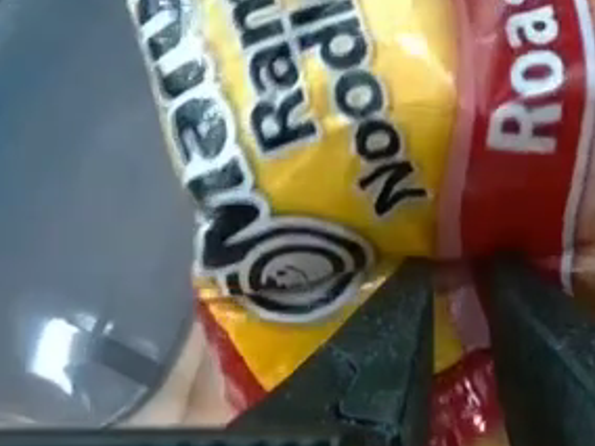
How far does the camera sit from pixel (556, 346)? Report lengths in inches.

Roughly 2.8 inches from the viewpoint.

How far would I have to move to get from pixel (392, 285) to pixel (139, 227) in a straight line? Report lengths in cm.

About 12.0 centimetres, straight-line.

